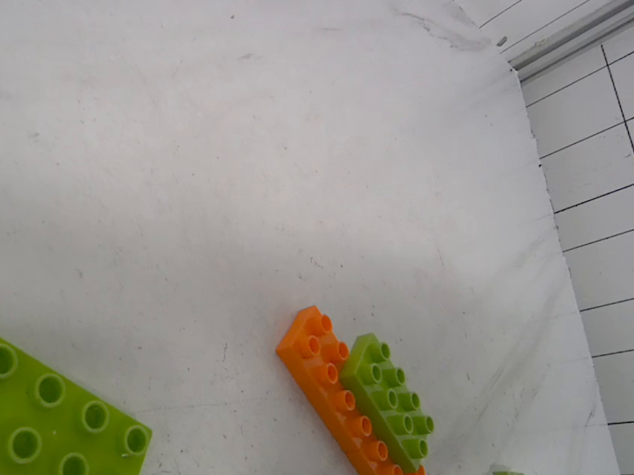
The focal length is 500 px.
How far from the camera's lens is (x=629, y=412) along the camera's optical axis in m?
0.70

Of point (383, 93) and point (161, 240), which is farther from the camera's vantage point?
point (383, 93)

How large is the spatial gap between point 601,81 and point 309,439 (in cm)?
74.8

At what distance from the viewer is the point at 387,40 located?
48.5 cm

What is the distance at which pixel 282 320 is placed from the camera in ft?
0.80

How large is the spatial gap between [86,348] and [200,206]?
0.292 ft

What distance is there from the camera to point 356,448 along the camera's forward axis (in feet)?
0.81

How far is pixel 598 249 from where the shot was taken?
2.531 feet

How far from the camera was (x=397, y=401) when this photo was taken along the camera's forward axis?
0.855 ft

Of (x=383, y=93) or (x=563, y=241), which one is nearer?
(x=383, y=93)

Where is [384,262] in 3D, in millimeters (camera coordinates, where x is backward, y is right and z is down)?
(-353, 40, 18)

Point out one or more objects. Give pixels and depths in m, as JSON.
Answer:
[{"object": "lime-green brick", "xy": [388, 399], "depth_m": 0.254}, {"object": "orange bar", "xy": [357, 430], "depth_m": 0.245}]

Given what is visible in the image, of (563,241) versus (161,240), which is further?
(563,241)

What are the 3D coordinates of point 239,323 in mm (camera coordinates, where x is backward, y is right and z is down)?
(-219, -34, 36)

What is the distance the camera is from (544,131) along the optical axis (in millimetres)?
851

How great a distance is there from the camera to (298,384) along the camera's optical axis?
238 millimetres

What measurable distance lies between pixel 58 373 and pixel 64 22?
13.5 cm

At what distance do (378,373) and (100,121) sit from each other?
0.559 ft
